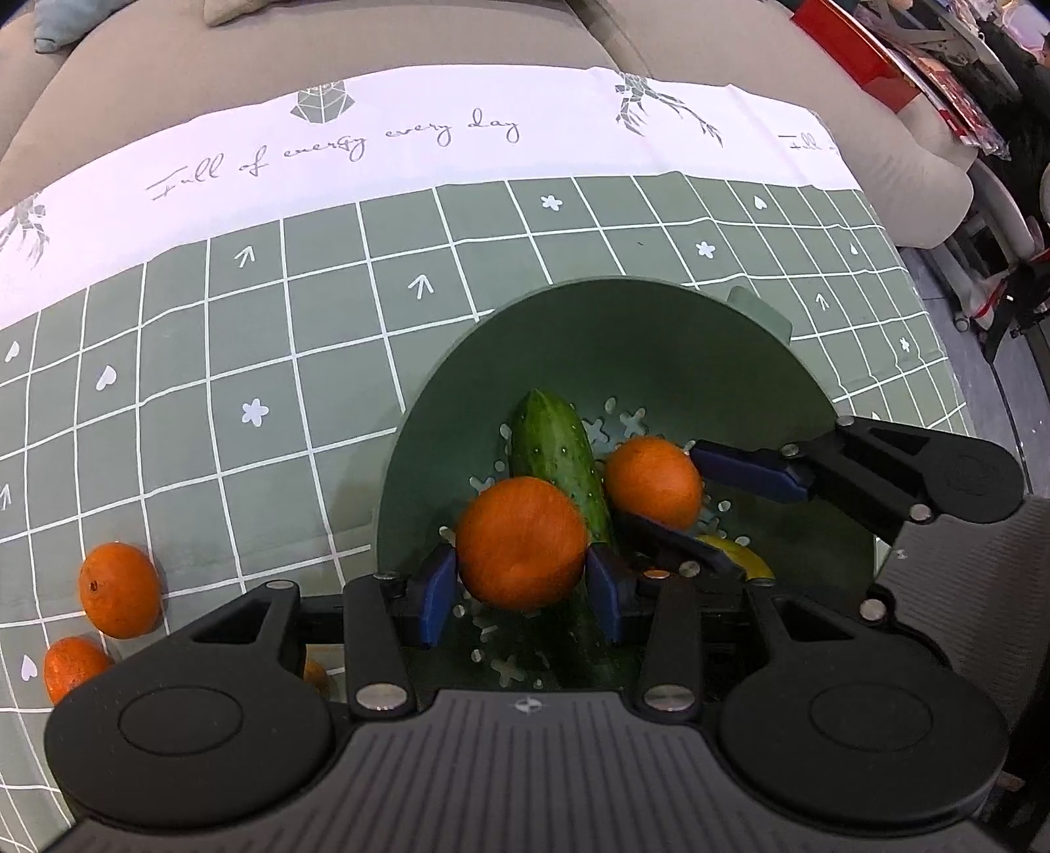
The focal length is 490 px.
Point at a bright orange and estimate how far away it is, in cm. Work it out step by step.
Location: (522, 552)
Opposite edges: (508, 609), (532, 477)
Size in pixels = √((532 − 508)² + (609 − 477)²) = 134 px
Real size ≈ 4.1 cm
Distance from the camera = focal length × real size ÷ size in pixels = 490 × 4.1 ÷ 134 = 15.0 cm
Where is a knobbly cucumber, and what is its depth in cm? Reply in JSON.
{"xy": [558, 460], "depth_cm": 19.8}
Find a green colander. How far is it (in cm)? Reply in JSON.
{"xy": [460, 394], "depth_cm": 17.0}
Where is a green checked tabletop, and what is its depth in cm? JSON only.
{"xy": [263, 329], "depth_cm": 22.3}
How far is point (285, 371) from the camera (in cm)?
21.9
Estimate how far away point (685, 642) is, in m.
0.075
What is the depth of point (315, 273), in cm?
23.8
